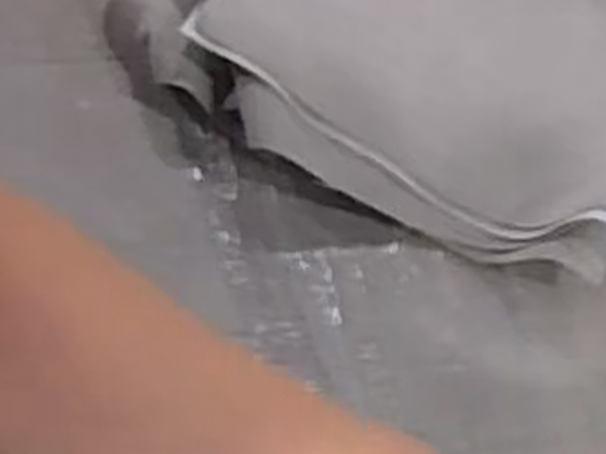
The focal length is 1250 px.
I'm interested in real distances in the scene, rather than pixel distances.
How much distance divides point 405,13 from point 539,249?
20.0 centimetres

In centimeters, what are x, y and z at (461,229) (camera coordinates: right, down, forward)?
(10.1, 0.2, 80.3)

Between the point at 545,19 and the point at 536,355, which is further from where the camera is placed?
the point at 545,19

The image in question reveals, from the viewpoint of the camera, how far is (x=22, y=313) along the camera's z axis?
0.422 m

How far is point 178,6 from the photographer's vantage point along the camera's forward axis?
81.0 cm

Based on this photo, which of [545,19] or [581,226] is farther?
[545,19]

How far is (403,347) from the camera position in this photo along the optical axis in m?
0.783

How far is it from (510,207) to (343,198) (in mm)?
106

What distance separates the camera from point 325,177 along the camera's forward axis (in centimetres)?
80.4

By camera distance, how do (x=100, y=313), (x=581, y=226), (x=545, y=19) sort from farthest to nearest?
(x=545, y=19) > (x=581, y=226) > (x=100, y=313)

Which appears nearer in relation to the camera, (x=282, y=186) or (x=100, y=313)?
(x=100, y=313)

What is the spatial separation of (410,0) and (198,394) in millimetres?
519

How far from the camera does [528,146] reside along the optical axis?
32.72 inches

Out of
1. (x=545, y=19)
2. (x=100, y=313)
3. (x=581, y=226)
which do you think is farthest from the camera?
(x=545, y=19)

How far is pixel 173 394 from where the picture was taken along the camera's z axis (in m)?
0.425

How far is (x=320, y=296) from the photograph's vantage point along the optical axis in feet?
2.591

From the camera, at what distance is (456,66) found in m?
0.861

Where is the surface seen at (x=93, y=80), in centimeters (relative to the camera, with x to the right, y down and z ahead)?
(-14.2, -9.9, 83.9)

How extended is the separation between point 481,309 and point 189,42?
0.251m

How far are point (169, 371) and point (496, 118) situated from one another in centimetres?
46.5

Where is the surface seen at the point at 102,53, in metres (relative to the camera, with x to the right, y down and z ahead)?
(-0.136, -0.118, 0.842)

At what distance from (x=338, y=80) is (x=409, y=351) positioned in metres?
0.184

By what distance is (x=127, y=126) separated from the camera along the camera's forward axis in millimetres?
828
